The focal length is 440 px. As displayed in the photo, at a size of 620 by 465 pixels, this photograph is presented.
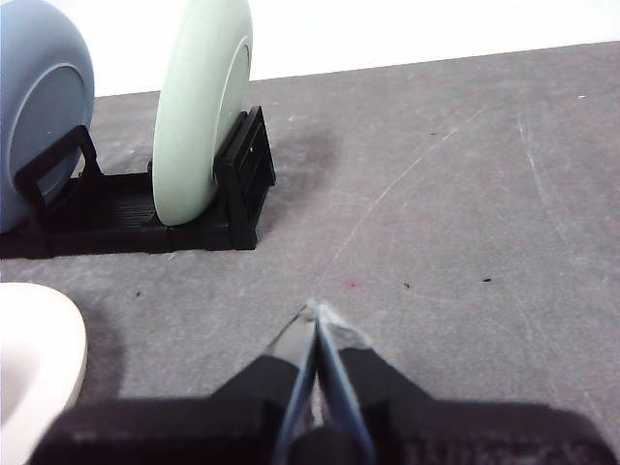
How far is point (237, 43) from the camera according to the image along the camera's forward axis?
304 millimetres

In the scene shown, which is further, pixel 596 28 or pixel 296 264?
pixel 596 28

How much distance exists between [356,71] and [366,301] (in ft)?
1.767

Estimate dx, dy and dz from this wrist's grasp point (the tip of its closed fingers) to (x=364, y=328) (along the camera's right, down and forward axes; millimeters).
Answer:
(30, 36, 141)

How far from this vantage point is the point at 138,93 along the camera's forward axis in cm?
77.4

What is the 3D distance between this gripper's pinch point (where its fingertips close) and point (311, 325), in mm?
23

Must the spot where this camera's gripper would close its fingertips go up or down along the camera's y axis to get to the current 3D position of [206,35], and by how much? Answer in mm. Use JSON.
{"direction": "up", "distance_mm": 145}

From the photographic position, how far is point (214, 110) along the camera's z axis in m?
0.286

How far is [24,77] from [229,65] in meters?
0.151

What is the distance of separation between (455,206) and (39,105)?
34.4 centimetres

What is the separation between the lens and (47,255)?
0.380 meters

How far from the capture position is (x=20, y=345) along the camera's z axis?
11.16 inches

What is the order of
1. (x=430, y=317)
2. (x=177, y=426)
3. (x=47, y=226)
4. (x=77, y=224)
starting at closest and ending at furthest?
(x=177, y=426) < (x=430, y=317) < (x=47, y=226) < (x=77, y=224)

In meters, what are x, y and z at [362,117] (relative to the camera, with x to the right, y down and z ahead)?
(0.058, -0.146, 0.560)

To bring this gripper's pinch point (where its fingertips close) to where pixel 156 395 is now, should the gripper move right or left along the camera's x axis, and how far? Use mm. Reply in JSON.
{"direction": "left", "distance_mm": 93}

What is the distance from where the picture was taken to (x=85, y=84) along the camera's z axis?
0.404m

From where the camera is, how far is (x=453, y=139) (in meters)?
0.474

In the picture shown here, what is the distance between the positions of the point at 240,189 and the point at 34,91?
169mm

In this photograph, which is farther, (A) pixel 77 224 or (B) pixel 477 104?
(B) pixel 477 104

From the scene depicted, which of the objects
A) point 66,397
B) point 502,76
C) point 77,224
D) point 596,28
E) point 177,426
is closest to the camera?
point 177,426

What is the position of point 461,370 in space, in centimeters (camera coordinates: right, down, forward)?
(7.9, 7.7, 24.2)

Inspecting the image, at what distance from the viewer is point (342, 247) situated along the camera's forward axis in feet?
1.133

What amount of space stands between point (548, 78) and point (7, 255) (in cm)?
65.7

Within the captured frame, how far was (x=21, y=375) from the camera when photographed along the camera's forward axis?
0.269 meters

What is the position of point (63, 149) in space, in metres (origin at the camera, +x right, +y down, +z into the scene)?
(-0.232, -0.074, 0.401)

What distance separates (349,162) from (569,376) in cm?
29.4
